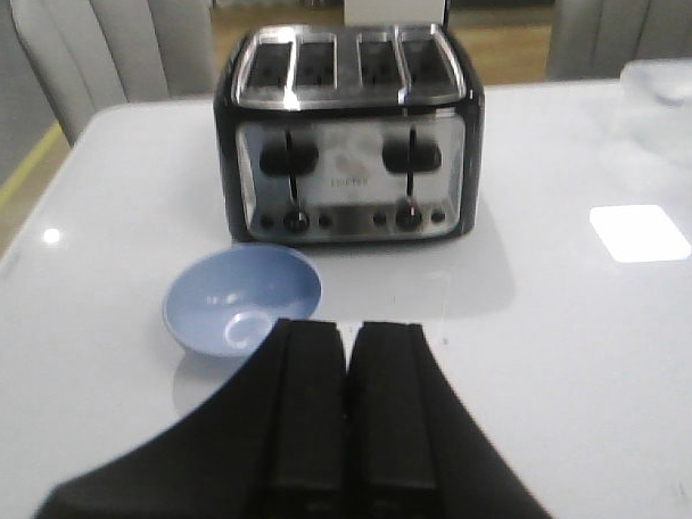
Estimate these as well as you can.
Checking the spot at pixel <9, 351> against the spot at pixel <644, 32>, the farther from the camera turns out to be the spot at pixel <644, 32>.
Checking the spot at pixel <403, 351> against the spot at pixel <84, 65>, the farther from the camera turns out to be the spot at pixel <84, 65>.
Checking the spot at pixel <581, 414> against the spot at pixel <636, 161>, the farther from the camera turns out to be the spot at pixel <636, 161>.
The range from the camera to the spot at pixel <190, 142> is 80 centimetres.
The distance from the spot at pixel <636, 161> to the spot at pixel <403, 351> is 74 centimetres.
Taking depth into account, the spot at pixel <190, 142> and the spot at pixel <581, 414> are 61 centimetres apart.
